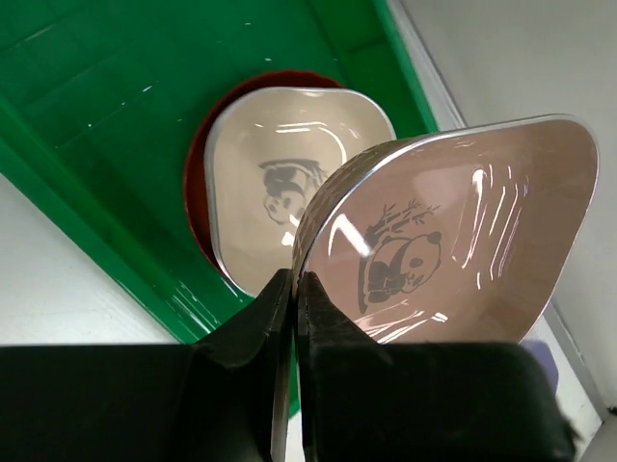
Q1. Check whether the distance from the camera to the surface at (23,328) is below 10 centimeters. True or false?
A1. False

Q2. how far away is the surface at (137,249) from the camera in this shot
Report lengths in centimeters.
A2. It's roughly 26 centimeters from the lens.

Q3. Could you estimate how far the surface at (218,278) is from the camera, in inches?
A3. Somewhere near 12 inches.

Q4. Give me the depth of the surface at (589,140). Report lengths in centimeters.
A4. Roughly 15 centimeters from the viewpoint.

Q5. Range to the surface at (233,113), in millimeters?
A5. About 232 millimeters.

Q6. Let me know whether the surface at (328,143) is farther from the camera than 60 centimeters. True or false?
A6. False

